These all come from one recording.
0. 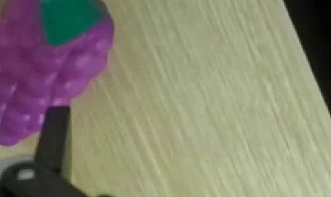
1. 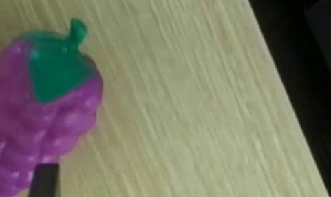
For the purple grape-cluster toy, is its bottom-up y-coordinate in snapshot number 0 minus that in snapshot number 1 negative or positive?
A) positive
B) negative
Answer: A) positive
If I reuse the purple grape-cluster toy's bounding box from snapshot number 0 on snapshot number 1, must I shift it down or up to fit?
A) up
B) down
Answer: B) down
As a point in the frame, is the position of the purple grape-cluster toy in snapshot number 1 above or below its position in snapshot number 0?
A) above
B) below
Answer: B) below
